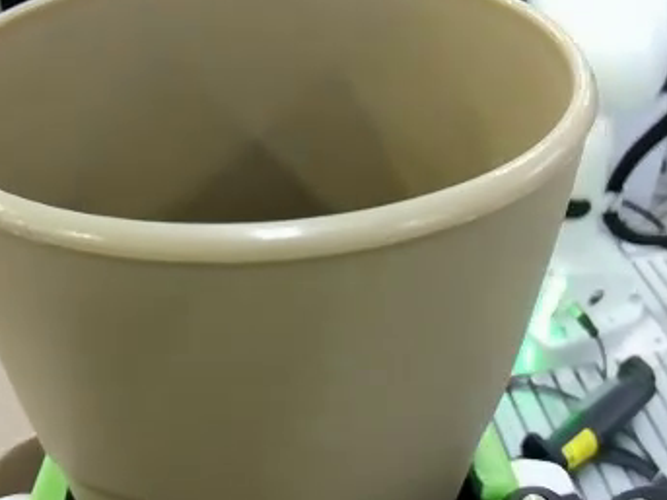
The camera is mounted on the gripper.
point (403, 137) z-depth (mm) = 114
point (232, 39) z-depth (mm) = 112
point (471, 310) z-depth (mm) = 66
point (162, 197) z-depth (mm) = 119
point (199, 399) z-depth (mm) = 63
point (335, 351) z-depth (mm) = 61
